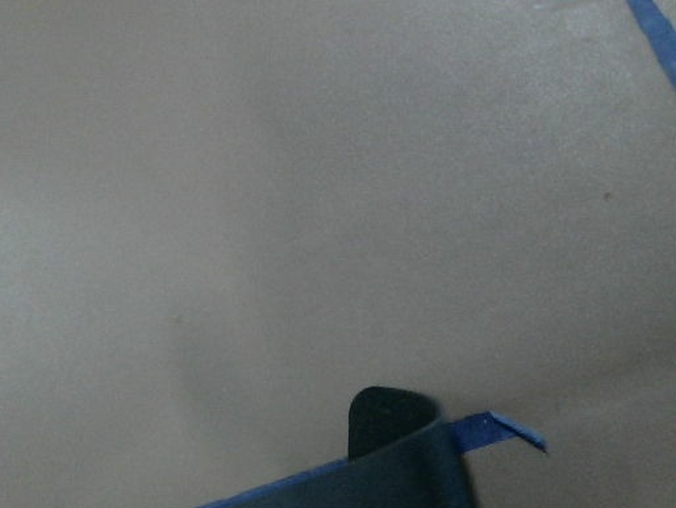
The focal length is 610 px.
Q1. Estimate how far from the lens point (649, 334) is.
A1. 17.6 cm

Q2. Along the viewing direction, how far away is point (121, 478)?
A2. 24.3 cm

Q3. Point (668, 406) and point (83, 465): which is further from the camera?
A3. Point (83, 465)

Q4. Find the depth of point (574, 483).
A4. 17.8 cm

